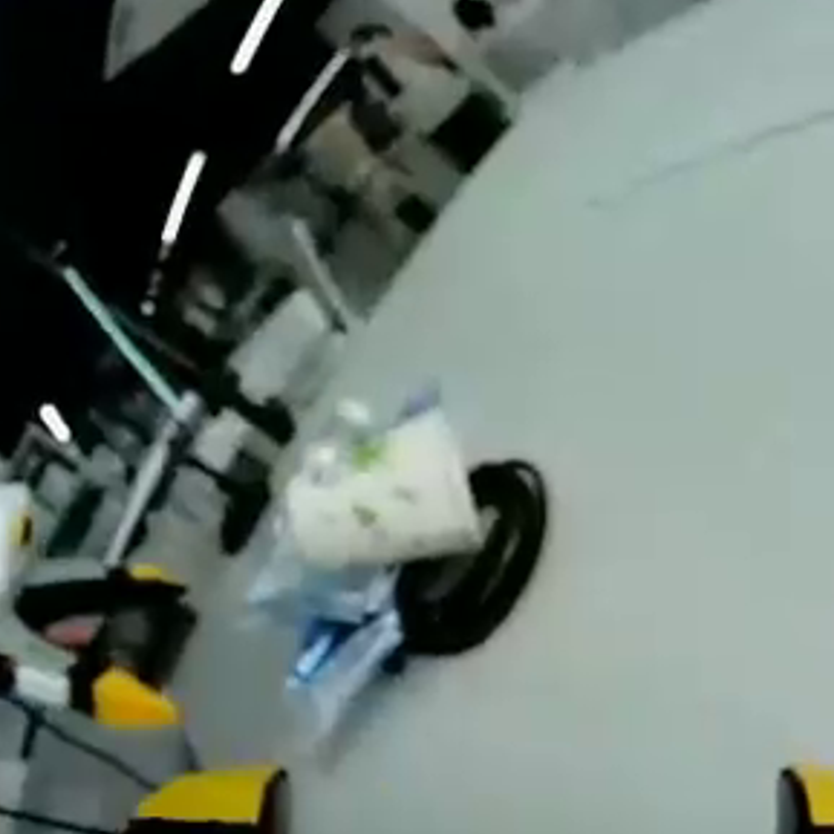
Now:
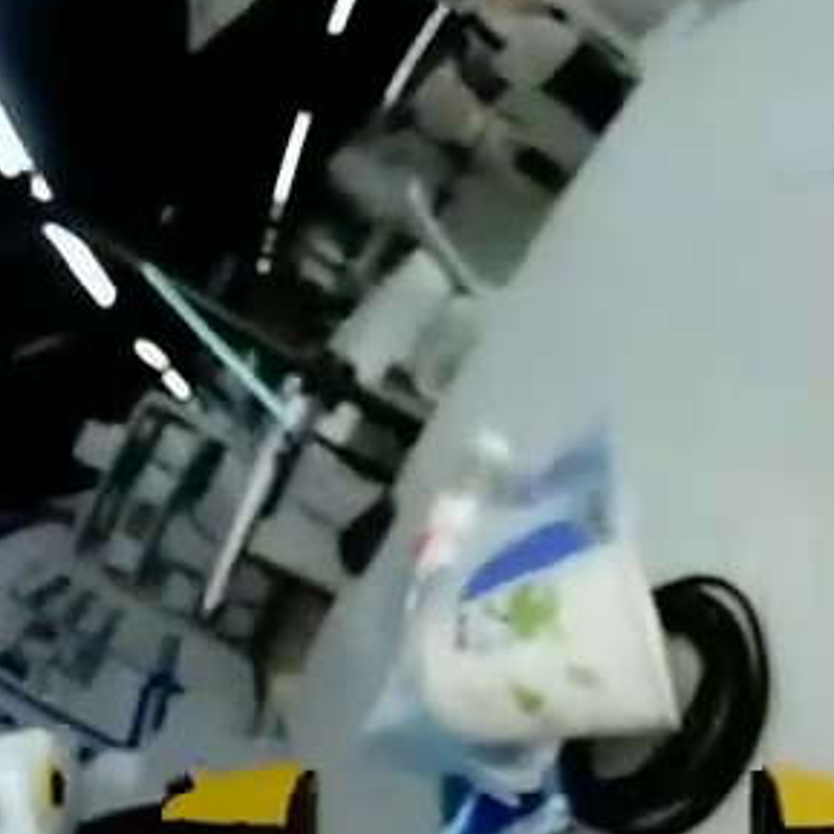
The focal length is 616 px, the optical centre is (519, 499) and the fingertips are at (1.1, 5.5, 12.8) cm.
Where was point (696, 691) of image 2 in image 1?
[492, 529]
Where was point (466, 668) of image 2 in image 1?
[319, 496]
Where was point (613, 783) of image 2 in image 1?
[431, 605]
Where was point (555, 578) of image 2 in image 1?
[389, 435]
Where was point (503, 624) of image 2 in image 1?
[348, 464]
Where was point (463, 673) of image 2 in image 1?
[317, 501]
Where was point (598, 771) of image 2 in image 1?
[422, 596]
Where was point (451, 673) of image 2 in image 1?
[311, 500]
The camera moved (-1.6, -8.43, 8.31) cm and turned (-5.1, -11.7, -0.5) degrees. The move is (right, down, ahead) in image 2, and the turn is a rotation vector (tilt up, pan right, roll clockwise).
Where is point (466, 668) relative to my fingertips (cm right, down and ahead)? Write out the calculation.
In image 1: (319, 496)
Lens distortion: small
Without the rotation = (319, 496) rotated by (5.1, 11.7, 0.5) degrees = (451, 441)
Disparity in y = 441 - 668 = -227 px
Pixels from centre = 441 - 499 = -58 px
Depth = (focal length * move down - pixels from centre * move ahead) / disparity = (616 * (-8.43) - (-58) * 8.31) / (-227) = (-5192.88 - (-481.98)) / (-227) = -4710.9 / (-227) = 20.8 cm
Right of the camera = (x - centre x) * depth / focal length = (466 - 519) * 20.8 / 616 = -1.8 cm
Down from the camera = (y - centre y) * depth / focal length = (668 - 499) * 20.8 / 616 = 5.7 cm
Offset = (right, down, depth) - fingertips = (-1.8, 5.7, 20.8) - (1.1, 5.5, 12.8) = (-2.9, 0.2, 8.0) cm
Would closing now pinch that exact spot? no
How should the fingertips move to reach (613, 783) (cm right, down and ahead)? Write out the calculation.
In image 1: (431, 605)
Lens distortion: too large to triangulate
Depth by eye ~ 21.6 cm
Right of the camera ~ 3.6 cm
Down from the camera ~ 10.9 cm
Offset = (right, down, depth) - fingertips = (3.6, 10.9, 21.6) - (1.1, 5.5, 12.8) = (2.5, 5.4, 8.8) cm
Would closing now pinch that exact spot? no
